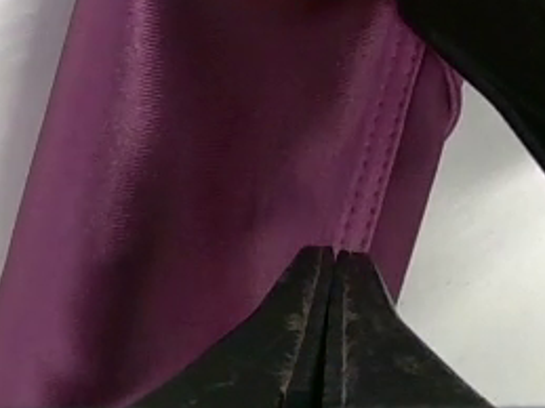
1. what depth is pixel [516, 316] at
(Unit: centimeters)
22.9 cm
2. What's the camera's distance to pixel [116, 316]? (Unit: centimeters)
15.1 cm
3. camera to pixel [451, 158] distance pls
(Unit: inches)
7.8 in
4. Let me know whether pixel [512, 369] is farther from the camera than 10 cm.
Yep
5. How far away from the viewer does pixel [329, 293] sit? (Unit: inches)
4.6 in
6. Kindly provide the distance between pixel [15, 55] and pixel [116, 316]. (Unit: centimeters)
4.9 cm
